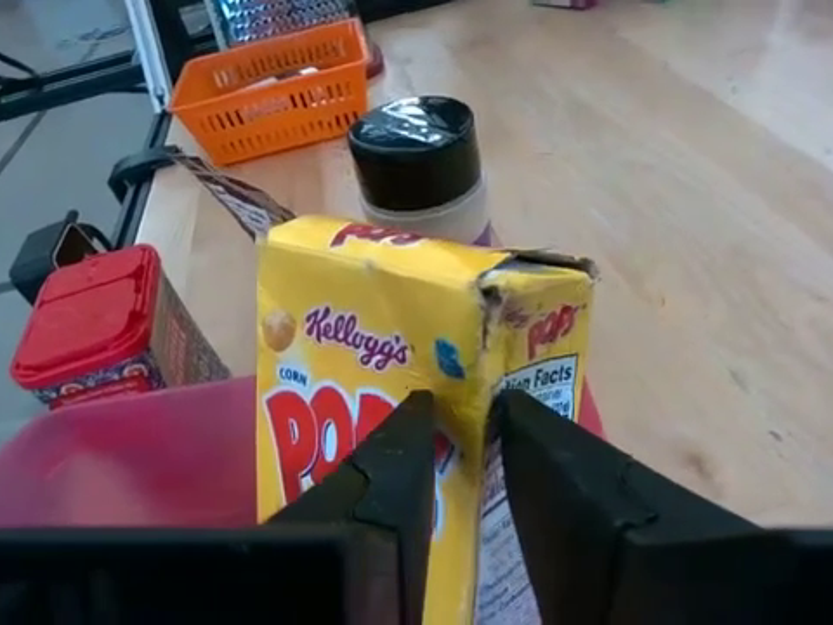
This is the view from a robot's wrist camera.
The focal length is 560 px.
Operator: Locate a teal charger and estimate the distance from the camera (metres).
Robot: not in frame
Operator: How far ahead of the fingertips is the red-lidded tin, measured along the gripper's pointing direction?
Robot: 0.088m
